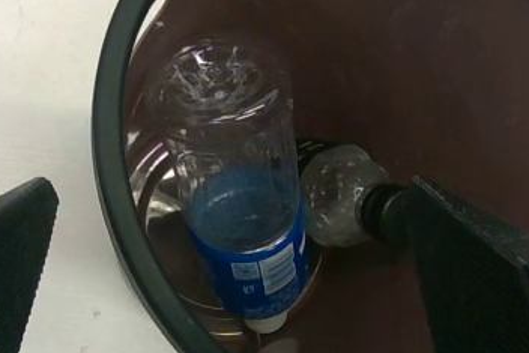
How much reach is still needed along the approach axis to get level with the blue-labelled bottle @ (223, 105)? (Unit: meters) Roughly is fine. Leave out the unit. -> 0.09
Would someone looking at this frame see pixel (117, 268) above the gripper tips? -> no
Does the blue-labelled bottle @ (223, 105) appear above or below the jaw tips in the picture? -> above
